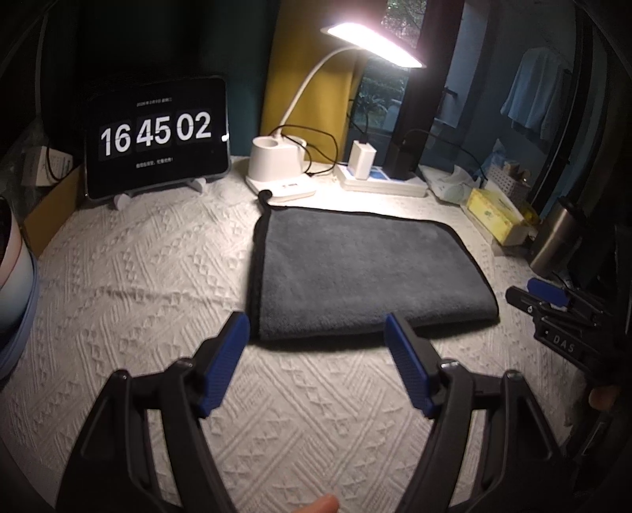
Determine whether the point at x=313, y=70 or the point at x=270, y=182 is closer to the camera.
Pretty sure it's the point at x=313, y=70.
Determine whether the point at x=157, y=215 or the point at x=480, y=229 is closer to the camera.
Pretty sure it's the point at x=157, y=215.
Determine whether the point at x=295, y=437 or the point at x=440, y=249 is closer to the camera.
Pretty sure it's the point at x=295, y=437.
Depth estimate for the point at x=257, y=330, please.
About 192 mm.
How far apart, point to point, are the point at x=257, y=330 and the point at x=270, y=182?
Looks like 252 mm.
The point at x=480, y=229 from the point at x=157, y=215, distance?
roughly 558 mm
